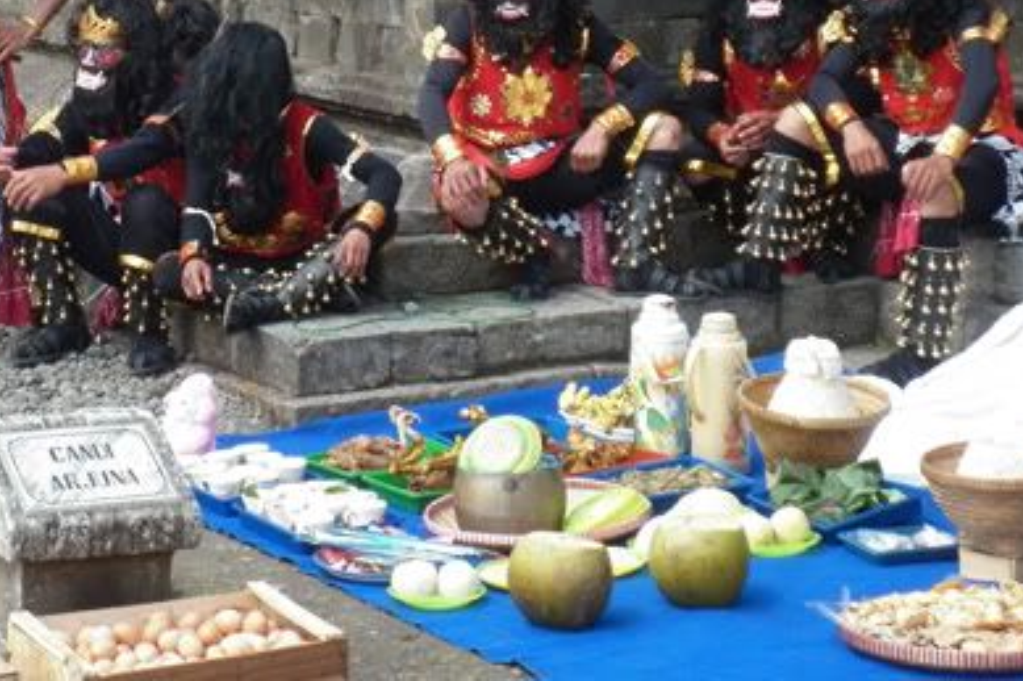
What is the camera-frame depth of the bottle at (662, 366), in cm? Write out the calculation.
Opposite edges: (661, 294), (657, 455)
True size parallel to the image plane ≈ 38.4 cm
Apparent size = √((661 - 657)² + (455 - 294)²) = 161 px
Focal length ≈ 3140 px
Distance = focal length × true size / apparent size = 3140 × 38.4 / 161 = 748.9 cm
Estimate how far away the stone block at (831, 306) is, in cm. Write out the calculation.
Opposite edges: (780, 311), (882, 311)
True size parallel to the image plane ≈ 29.6 cm
Apparent size = 882 - 780 = 102 px
Distance = focal length × true size / apparent size = 3140 × 29.6 / 102 = 911.2 cm
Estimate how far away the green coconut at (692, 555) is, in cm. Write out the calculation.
Opposite edges: (647, 559), (750, 559)
True size parallel to the image plane ≈ 20.6 cm
Apparent size = 750 - 647 = 103 px
Distance = focal length × true size / apparent size = 3140 × 20.6 / 103 = 628.0 cm
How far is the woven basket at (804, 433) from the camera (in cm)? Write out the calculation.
Opposite edges: (742, 417), (891, 402)
True size parallel to the image plane ≈ 33.1 cm
Apparent size = √((891 - 742)² + (417 - 402)²) = 150 px
Distance = focal length × true size / apparent size = 3140 × 33.1 / 150 = 692.9 cm
